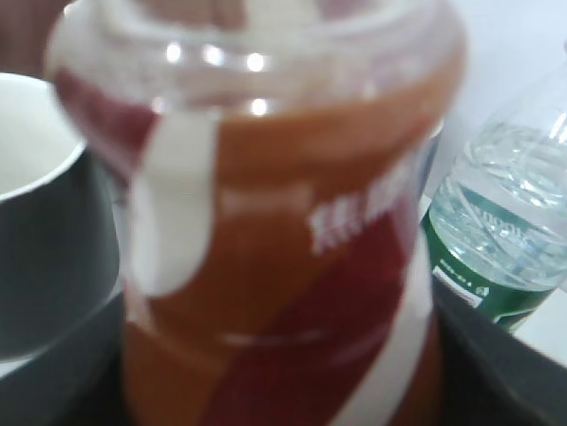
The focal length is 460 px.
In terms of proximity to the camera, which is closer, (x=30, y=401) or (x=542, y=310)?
(x=30, y=401)

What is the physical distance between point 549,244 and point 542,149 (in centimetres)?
3.4

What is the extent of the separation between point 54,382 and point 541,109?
152mm

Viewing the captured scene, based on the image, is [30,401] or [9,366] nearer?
[30,401]

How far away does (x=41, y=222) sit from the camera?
0.533 ft

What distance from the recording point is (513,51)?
0.262 meters

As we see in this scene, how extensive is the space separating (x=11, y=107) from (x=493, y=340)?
205 millimetres

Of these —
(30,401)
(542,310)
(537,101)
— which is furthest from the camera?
(542,310)

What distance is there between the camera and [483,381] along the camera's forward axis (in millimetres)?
70

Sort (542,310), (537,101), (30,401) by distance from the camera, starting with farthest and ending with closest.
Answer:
(542,310), (537,101), (30,401)

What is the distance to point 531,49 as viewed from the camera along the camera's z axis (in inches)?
10.02

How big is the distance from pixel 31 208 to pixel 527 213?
16.5 cm

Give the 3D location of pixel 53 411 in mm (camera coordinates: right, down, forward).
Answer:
(-31, 26, 64)

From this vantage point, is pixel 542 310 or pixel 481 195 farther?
pixel 542 310

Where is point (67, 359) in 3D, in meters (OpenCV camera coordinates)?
(-0.035, 0.024, 0.079)

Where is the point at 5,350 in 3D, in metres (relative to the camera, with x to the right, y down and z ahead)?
(-0.111, 0.055, 0.191)

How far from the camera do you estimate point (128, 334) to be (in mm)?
89

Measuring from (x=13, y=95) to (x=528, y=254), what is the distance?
0.695 feet

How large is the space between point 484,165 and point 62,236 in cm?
15.4

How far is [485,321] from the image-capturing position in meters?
0.088

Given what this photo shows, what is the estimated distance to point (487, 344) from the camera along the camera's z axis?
8.0cm

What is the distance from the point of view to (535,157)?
5.97 inches

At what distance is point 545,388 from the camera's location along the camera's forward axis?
66mm
